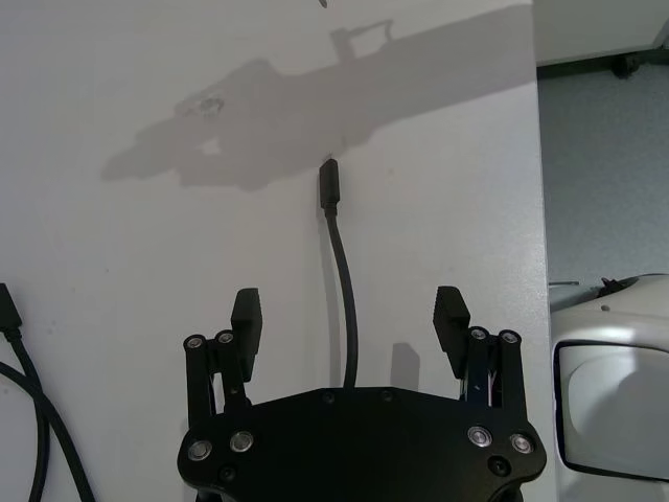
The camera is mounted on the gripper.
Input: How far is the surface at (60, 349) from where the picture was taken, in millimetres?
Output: around 243 millimetres
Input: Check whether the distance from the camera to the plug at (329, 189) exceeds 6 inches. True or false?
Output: true
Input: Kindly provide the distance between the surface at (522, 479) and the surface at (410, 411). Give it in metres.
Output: around 0.029 metres
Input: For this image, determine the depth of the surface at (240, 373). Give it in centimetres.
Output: around 13.8 centimetres
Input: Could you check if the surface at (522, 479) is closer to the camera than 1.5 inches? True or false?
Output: false
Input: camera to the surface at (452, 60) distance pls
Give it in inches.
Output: around 11.0 inches
